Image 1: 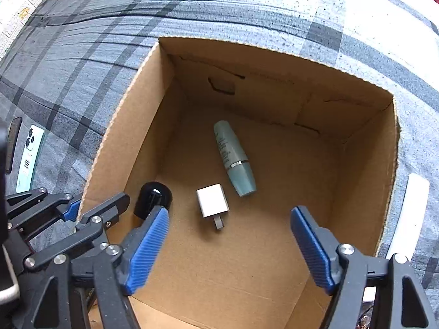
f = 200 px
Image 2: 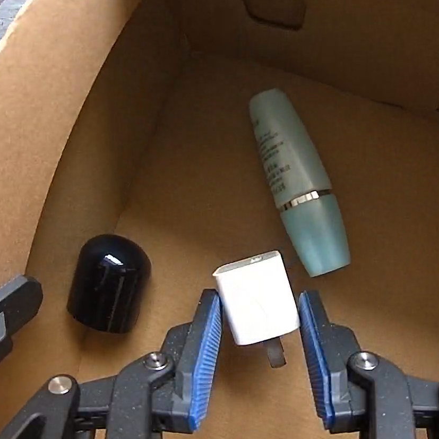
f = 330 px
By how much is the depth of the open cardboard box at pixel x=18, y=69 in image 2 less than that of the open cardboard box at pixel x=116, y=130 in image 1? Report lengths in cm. 7.2 centimeters
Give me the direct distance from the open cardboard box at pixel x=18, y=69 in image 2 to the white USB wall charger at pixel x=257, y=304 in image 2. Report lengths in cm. 11.0 centimeters
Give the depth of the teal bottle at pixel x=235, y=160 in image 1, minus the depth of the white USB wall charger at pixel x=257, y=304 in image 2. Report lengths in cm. 9.8 centimeters
